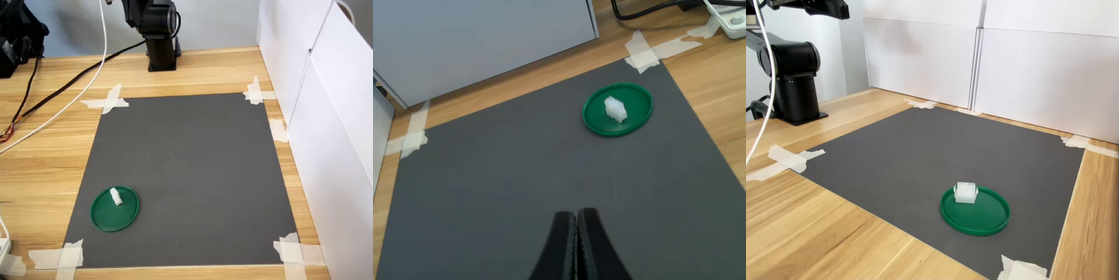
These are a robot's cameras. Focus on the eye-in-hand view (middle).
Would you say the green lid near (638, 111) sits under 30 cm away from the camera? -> No
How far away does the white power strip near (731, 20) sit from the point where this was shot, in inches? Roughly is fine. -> About 19 in
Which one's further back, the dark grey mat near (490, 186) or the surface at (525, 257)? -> The dark grey mat near (490, 186)
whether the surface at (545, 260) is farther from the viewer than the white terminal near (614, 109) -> No
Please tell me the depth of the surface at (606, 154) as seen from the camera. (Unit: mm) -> About 411 mm
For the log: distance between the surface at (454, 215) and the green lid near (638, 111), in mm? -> About 254 mm
